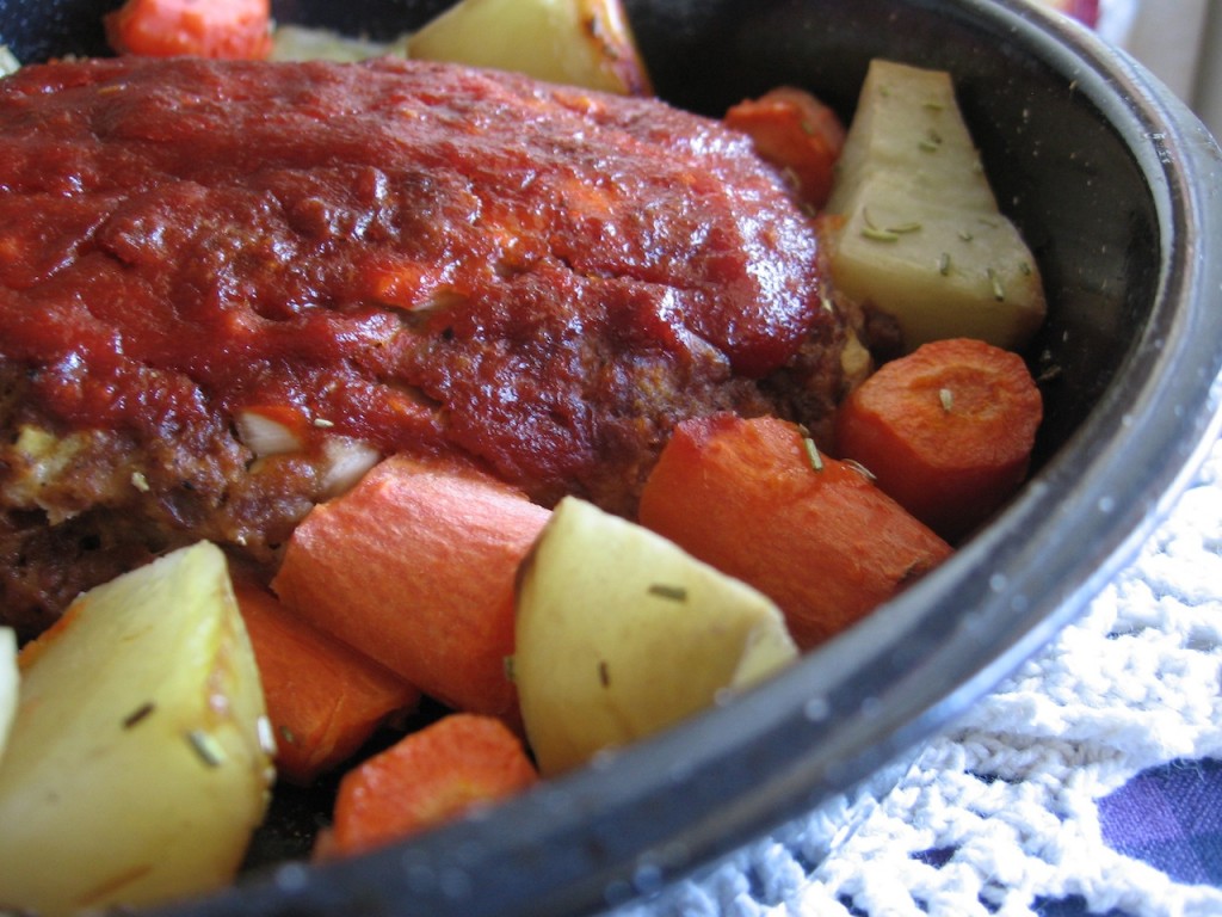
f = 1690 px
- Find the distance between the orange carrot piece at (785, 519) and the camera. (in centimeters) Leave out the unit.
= 26.9
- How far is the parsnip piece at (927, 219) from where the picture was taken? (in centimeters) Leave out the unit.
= 32.7
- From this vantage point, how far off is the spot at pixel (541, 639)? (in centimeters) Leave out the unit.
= 24.0
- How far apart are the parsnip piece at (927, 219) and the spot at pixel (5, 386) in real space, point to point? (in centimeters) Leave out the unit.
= 17.1
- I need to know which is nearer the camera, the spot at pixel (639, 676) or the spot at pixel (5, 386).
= spot at pixel (639, 676)
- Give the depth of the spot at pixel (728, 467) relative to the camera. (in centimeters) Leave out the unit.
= 27.2
